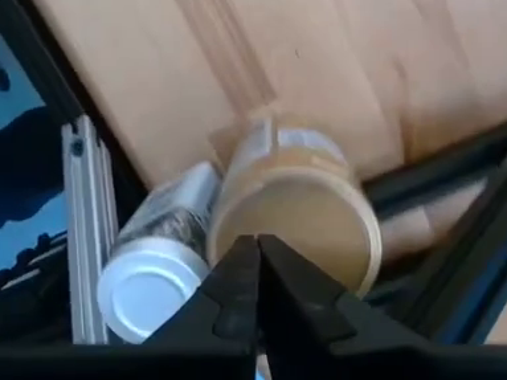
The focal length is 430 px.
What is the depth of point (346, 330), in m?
0.062
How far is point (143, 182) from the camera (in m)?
0.273
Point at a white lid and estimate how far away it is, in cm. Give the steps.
Pixel: (156, 270)
Edges: (107, 323), (180, 243)
Size in pixels = √((180 - 107)² + (323 - 243)²) = 108 px
Real size ≈ 4.6 cm
Depth = focal length · real size / size in pixels = 430 · 4.6 / 108 = 18.3 cm
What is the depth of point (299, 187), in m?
0.141
